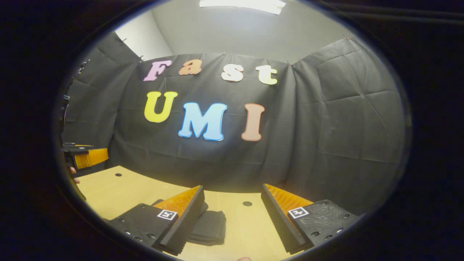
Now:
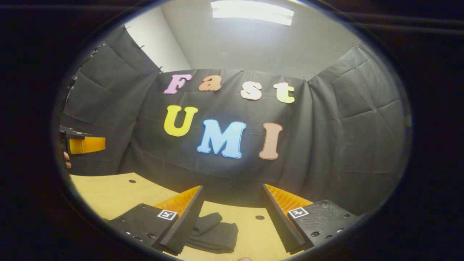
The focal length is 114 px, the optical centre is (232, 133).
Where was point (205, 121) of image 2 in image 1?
[185, 105]
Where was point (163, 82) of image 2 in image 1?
[143, 70]
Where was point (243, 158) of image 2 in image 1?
[225, 141]
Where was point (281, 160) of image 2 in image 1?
[265, 142]
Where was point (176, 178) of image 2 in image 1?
[160, 166]
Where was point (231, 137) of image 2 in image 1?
[212, 119]
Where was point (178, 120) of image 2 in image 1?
[158, 106]
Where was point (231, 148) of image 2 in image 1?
[212, 130]
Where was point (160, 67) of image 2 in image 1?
[141, 56]
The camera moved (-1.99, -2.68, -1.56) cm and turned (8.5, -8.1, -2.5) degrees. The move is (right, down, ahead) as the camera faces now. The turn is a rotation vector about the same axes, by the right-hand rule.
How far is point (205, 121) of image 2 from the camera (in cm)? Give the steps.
In image 1: (185, 105)
Lens distortion: too large to triangulate
Depth by eye ≈ 89.3 cm
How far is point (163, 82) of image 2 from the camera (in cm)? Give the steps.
In image 1: (143, 70)
Lens distortion: too large to triangulate
Depth by eye ≈ 111.6 cm
